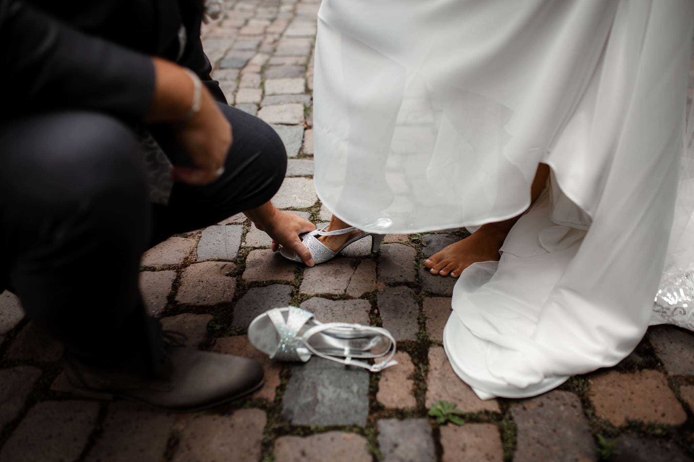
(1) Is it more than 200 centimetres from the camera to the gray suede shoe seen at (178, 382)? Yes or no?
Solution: no
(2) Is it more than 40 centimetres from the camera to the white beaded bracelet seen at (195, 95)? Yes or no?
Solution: yes
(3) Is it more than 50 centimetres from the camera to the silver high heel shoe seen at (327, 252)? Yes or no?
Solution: yes
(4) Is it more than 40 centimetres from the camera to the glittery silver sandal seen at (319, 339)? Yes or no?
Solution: yes
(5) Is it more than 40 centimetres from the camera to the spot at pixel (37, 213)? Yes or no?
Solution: yes
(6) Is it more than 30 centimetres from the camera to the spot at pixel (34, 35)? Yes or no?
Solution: yes
